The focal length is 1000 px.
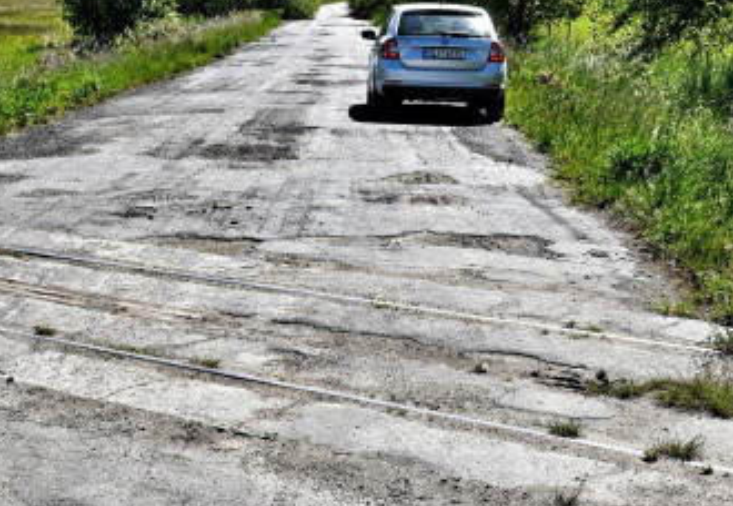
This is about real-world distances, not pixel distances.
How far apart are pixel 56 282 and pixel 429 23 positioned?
33.3 ft

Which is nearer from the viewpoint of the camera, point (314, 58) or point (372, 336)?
point (372, 336)

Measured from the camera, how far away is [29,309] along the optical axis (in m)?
6.01

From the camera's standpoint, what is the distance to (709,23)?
2023cm

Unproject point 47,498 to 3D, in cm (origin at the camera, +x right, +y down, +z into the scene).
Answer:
(-123, 95, 378)

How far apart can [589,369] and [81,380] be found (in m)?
2.66

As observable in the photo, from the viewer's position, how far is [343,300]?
6480mm

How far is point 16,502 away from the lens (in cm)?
373

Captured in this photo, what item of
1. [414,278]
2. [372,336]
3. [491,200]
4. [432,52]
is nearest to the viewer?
[372,336]

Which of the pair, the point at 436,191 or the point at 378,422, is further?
the point at 436,191

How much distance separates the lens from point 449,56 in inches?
601

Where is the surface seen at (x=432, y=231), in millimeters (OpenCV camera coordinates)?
(537, -180, 8375)

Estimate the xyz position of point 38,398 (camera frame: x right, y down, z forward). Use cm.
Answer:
(-158, 71, 472)

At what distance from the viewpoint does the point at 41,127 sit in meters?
14.3

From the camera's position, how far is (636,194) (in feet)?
30.7

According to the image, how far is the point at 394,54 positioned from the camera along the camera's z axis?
1539cm

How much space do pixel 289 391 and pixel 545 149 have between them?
28.2 ft

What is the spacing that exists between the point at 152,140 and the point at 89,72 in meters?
6.96

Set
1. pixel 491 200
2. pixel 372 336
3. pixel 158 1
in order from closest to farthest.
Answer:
pixel 372 336 → pixel 491 200 → pixel 158 1

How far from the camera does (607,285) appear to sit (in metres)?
7.04

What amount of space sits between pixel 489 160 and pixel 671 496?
322 inches

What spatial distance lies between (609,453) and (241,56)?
2745cm

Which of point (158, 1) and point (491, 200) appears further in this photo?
point (158, 1)
